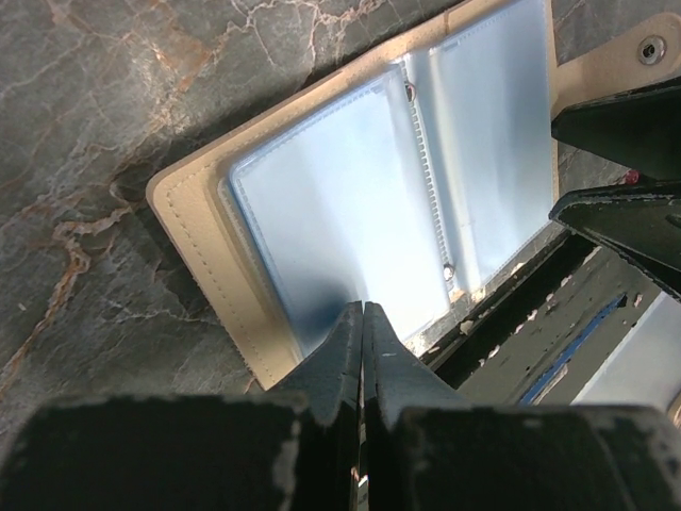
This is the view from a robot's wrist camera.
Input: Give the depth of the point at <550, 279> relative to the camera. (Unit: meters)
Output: About 0.251 meters from the camera.
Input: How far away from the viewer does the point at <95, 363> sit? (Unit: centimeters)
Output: The camera is 11.2 centimeters from the point at <95, 363>.
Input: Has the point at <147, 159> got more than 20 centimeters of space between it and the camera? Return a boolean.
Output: false
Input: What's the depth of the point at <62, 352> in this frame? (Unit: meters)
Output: The camera is 0.107 meters from the point at <62, 352>.
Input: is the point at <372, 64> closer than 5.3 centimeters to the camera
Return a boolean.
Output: false
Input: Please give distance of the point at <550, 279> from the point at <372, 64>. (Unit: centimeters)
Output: Looks like 17.8 centimeters.
